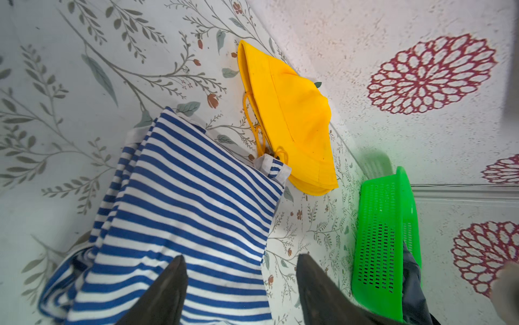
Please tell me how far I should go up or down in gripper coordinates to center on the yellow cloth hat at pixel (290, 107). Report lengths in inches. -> up: 1.2 inches
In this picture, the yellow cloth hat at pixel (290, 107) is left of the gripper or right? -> right
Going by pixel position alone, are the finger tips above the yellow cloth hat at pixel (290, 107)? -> no
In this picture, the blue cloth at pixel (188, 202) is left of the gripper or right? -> left
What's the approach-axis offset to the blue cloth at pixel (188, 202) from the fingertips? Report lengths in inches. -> 2.5 inches
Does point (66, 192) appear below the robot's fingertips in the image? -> no
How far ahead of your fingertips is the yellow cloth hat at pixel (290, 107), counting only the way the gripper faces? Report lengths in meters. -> 0.224 meters
